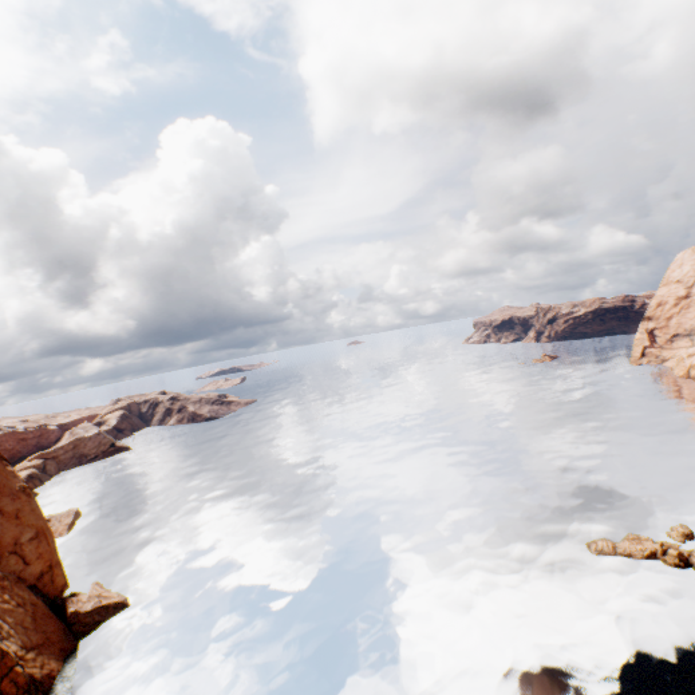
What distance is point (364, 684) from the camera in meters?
30.3

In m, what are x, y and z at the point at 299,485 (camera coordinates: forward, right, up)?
(69.94, -7.75, -22.42)

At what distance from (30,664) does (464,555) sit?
38.1 m

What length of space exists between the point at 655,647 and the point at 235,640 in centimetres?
3168

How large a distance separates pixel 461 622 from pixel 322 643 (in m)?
11.3

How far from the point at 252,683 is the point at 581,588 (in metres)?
26.9

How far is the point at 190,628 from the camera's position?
3981 centimetres

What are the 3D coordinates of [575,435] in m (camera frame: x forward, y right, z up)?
(68.92, 36.76, -14.38)

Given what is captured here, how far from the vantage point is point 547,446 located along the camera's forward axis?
6672 cm

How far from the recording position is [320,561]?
46.6 meters

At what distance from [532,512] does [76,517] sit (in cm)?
7075

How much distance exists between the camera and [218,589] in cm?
4507

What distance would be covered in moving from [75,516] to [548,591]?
71.5m

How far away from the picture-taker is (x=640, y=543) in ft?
127

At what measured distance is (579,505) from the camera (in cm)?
4799

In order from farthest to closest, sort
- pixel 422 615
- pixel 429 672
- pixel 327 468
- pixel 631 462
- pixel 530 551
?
pixel 327 468
pixel 631 462
pixel 530 551
pixel 422 615
pixel 429 672

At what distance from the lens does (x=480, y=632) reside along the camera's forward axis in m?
32.9

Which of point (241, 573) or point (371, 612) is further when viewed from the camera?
point (241, 573)

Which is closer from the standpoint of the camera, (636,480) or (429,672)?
(429,672)

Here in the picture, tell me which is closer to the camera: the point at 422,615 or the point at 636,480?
the point at 422,615

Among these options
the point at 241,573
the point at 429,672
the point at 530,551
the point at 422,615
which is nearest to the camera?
the point at 429,672

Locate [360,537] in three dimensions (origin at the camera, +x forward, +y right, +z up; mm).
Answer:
(50067, 1583, -22087)

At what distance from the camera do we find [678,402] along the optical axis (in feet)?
248
